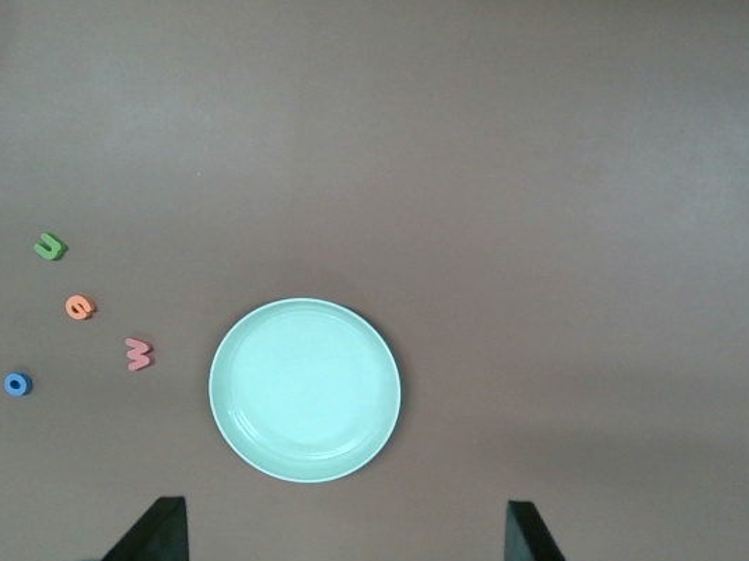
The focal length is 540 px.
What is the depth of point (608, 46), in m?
0.512
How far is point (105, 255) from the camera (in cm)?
56.9
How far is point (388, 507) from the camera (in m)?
0.604
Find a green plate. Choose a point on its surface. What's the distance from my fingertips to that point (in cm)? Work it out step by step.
Where the fingertips would meet: at (351, 512), depth ≈ 16.4 cm
Green plate: at (304, 388), depth ≈ 58.1 cm
Ahead = object depth − fingertip depth = 58.1 − 16.4 = 41.7 cm
Right of the fingertips ≈ -7.8 cm
Down from the fingertips ≈ 1.8 cm
Total distance = √(ahead² + right² + down²) = √(41.7² + (-7.8)² + 1.8²) = 42.5 cm
